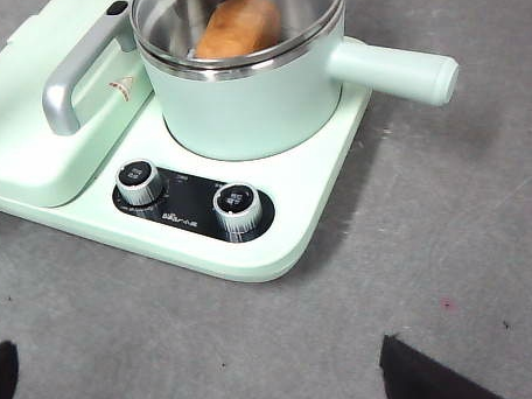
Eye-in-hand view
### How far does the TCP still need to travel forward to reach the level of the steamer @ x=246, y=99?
26.7 centimetres

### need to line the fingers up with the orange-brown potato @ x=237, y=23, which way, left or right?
Right

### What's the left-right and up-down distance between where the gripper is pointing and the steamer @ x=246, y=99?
Right by 3.4 centimetres and up by 2.5 centimetres

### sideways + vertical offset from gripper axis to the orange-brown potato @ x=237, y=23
Right by 2.9 centimetres and up by 7.3 centimetres

